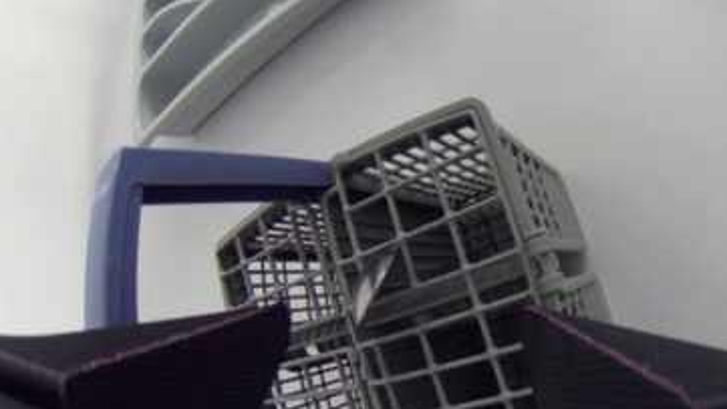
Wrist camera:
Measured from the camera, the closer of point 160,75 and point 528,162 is point 528,162.
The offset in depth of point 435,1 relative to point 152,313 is -20 cm.
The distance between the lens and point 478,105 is 14 cm.
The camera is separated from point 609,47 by 22 cm.
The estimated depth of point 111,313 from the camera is 9 cm.
